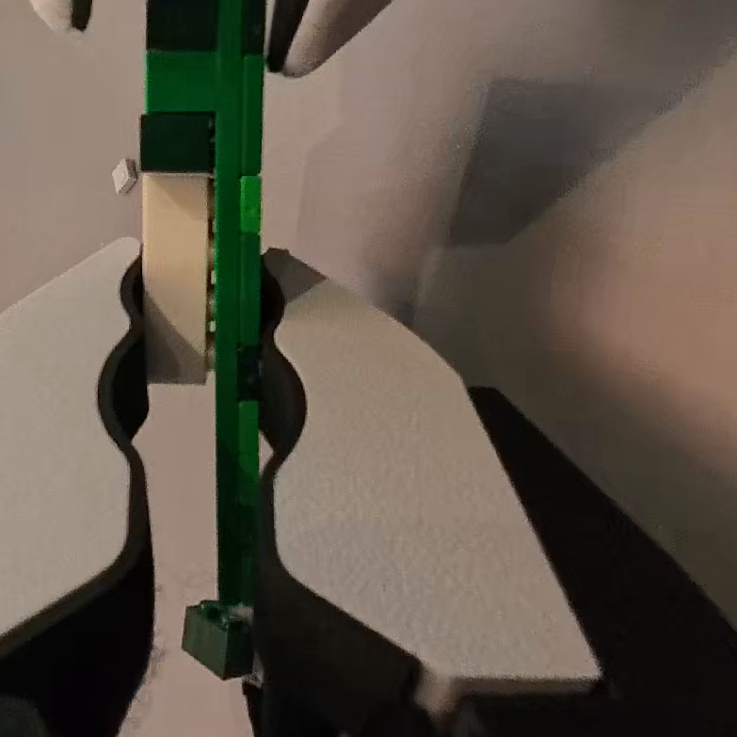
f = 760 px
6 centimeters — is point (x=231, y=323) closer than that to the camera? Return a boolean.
false
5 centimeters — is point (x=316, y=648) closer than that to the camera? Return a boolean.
false
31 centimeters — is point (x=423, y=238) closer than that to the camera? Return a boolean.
true
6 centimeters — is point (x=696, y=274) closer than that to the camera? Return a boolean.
false
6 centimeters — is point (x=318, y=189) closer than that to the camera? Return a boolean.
false
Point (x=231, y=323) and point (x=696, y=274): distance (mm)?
62
